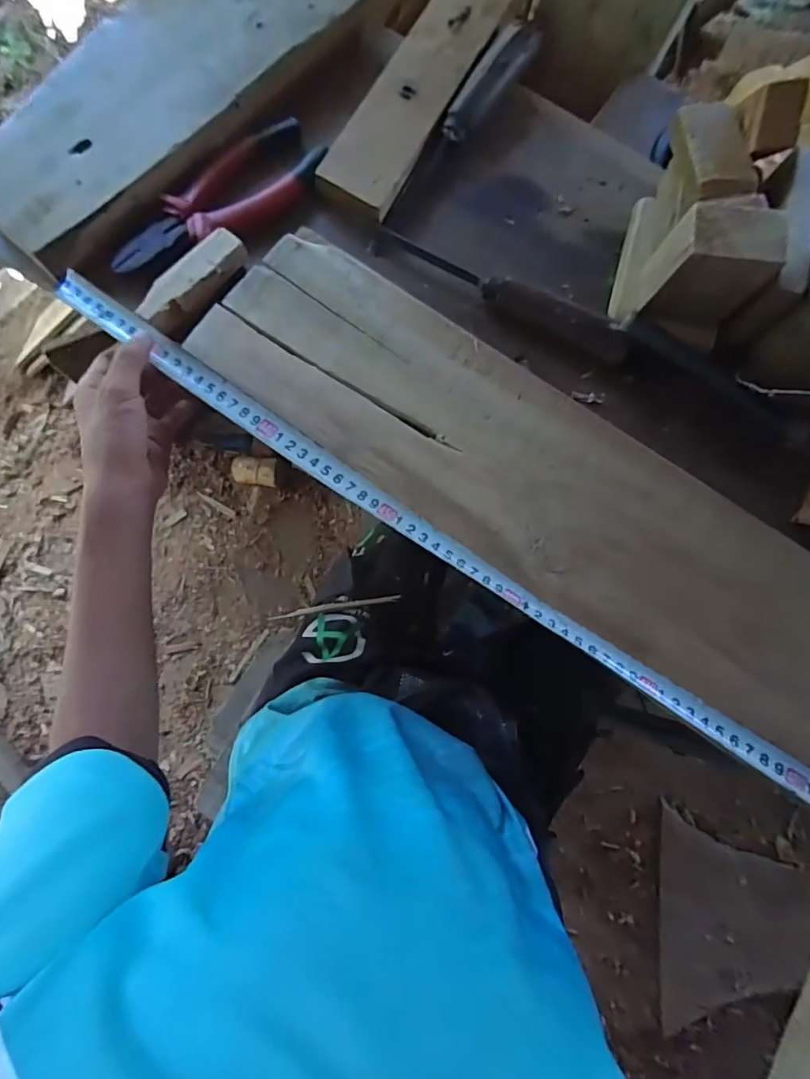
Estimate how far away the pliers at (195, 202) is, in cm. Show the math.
Edges: (112, 271), (300, 133)
True size parallel to the image plane ≈ 17.8 cm
Size in the image = √((300 − 112)² + (271 − 133)²) = 233 px
Focal length ≈ 520 px
Depth = focal length × true size / size in the image = 520 × 17.8 / 233 = 39.7 cm
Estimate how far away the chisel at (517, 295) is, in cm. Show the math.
Edges: (372, 243), (628, 351)
True size parallel to the image plane ≈ 21.5 cm
Size in the image = √((628 − 372)² + (351 − 243)²) = 278 px
Depth = focal length × true size / size in the image = 520 × 21.5 / 278 = 40.2 cm
